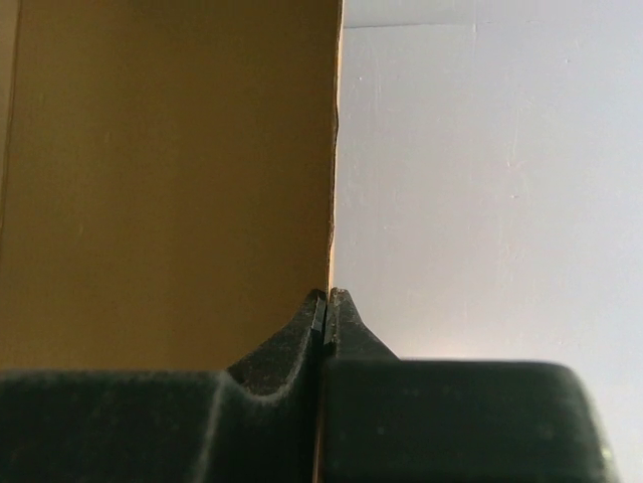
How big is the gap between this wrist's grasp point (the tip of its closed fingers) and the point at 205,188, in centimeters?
9.2

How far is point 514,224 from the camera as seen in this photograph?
20.64 inches

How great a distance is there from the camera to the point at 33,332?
21.9 centimetres

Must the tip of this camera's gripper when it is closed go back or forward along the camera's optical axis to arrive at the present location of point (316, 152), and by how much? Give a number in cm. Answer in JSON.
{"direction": "forward", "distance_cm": 5.0}

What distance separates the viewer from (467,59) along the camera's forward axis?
0.51 metres

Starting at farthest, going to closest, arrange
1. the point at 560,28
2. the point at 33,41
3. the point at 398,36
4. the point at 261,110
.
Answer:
1. the point at 398,36
2. the point at 560,28
3. the point at 33,41
4. the point at 261,110

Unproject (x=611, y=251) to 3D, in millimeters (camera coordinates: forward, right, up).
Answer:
(494, 346, -11)

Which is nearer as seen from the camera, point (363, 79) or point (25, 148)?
point (25, 148)

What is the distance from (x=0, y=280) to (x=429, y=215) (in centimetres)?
45.1

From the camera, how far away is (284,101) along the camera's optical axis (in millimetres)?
203

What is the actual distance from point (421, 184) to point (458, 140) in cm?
7.1

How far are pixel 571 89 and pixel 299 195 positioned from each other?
1.435ft

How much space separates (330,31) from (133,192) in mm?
120

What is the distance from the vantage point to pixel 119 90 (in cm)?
21.7

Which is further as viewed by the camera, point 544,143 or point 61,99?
point 544,143

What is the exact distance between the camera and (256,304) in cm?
20.1

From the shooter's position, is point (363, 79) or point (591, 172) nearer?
point (591, 172)

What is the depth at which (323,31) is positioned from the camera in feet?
0.66

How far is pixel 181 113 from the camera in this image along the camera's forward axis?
211mm

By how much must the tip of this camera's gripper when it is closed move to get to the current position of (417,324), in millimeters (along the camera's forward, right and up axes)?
(436, 130, -94)

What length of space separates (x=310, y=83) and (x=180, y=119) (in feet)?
0.21

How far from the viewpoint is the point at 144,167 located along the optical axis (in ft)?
0.70

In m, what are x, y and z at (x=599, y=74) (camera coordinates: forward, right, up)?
(0.471, 0.314, 0.188)

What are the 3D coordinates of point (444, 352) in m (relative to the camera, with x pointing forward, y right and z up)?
(0.580, 0.168, -0.151)

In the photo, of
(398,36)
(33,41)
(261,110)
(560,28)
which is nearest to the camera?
(261,110)

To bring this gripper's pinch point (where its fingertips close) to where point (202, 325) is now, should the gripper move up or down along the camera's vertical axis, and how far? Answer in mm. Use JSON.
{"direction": "down", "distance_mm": 20}

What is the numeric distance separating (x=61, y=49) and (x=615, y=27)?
0.53 m
